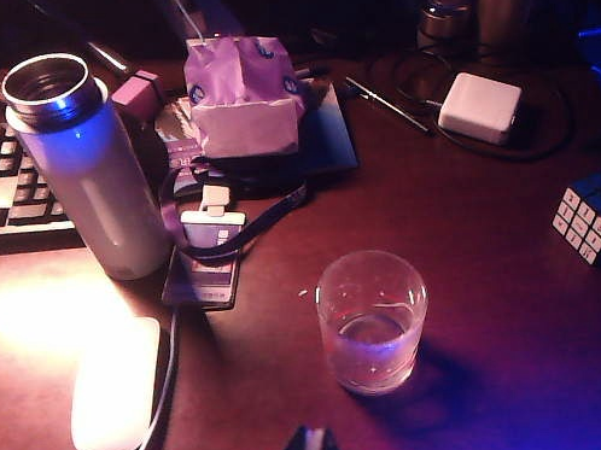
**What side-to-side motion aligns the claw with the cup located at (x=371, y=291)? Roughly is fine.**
1 centimetre right

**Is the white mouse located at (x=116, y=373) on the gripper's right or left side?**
left

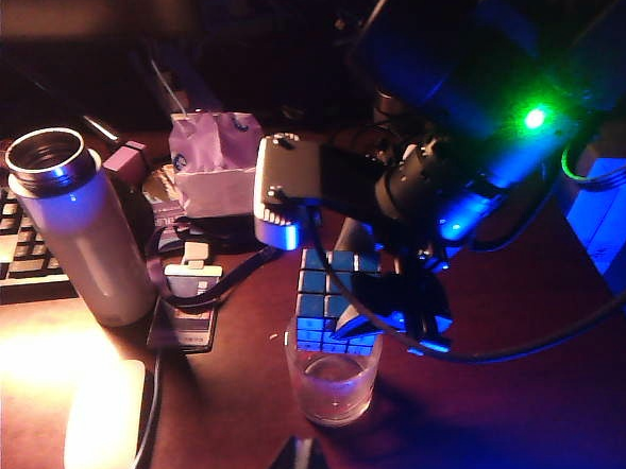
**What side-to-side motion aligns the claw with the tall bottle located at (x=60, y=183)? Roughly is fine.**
21 centimetres left

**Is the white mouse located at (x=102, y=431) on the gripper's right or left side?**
left

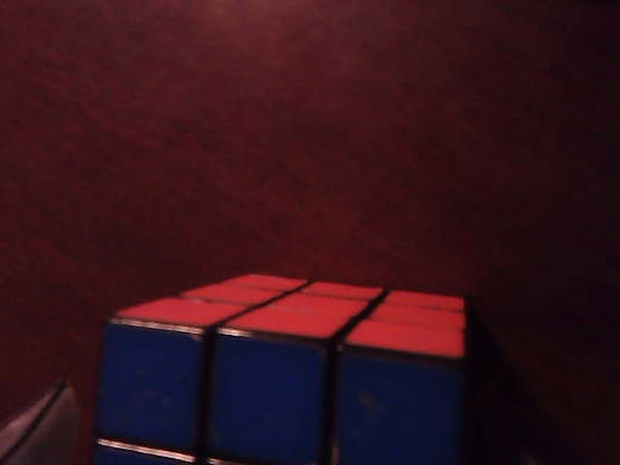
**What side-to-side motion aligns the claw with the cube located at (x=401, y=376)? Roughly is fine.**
2 centimetres right

